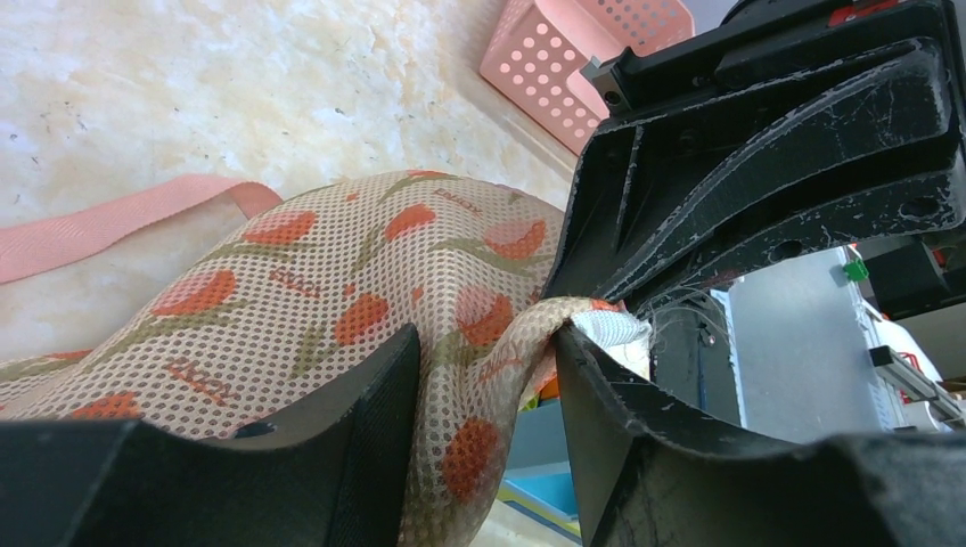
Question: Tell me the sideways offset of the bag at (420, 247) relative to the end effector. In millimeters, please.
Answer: 24 to the left

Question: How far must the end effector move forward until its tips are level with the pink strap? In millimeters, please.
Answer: 53

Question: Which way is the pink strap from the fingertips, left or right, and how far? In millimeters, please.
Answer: 180 to the left

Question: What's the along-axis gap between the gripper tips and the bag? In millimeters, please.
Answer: 35

